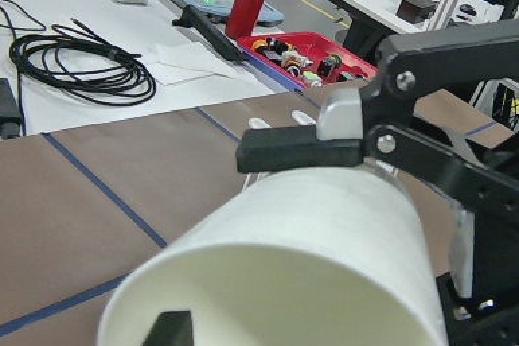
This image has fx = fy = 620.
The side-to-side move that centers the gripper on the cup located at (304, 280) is 2.2 cm to the left.
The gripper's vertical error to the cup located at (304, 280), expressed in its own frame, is 1.2 cm up.
